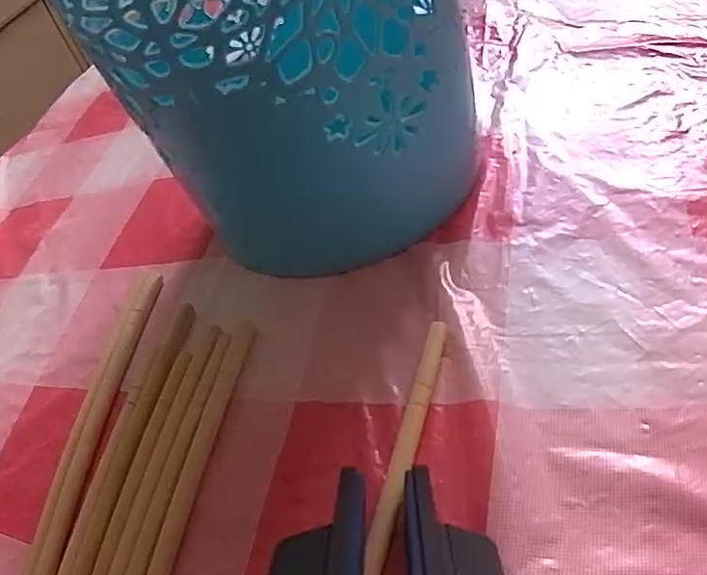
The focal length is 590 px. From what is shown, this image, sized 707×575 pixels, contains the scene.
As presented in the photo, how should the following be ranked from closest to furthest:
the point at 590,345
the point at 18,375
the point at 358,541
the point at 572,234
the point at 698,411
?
the point at 358,541 < the point at 698,411 < the point at 590,345 < the point at 572,234 < the point at 18,375

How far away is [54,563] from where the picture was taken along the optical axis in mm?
141

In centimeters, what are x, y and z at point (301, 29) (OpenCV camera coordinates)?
(-1.2, -5.8, 12.4)

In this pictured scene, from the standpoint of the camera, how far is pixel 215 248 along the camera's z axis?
0.215 meters

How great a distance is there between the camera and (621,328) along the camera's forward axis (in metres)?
0.140

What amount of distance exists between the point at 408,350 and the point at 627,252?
6.9 cm

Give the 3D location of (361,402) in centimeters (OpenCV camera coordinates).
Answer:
(0.2, 2.9, 15.0)

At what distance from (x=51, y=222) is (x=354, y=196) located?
188mm

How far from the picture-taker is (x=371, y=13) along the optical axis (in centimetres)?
12.8

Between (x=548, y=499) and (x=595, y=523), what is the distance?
1.2 centimetres

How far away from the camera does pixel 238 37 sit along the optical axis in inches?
4.80

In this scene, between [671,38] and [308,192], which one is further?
[671,38]

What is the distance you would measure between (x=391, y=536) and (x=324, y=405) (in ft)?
0.140

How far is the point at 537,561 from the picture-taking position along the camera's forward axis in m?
0.108

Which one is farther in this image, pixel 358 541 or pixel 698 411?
pixel 698 411

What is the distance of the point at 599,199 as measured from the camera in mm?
174

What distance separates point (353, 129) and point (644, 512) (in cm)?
11.4

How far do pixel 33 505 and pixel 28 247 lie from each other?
153mm

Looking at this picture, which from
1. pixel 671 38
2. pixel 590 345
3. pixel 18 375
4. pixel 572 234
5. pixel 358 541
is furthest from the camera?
pixel 671 38

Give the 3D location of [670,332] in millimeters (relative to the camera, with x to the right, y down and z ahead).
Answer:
(80, 10, 135)

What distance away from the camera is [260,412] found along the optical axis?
15.7 cm

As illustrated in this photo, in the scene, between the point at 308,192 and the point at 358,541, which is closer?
the point at 358,541

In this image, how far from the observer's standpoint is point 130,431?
0.539ft
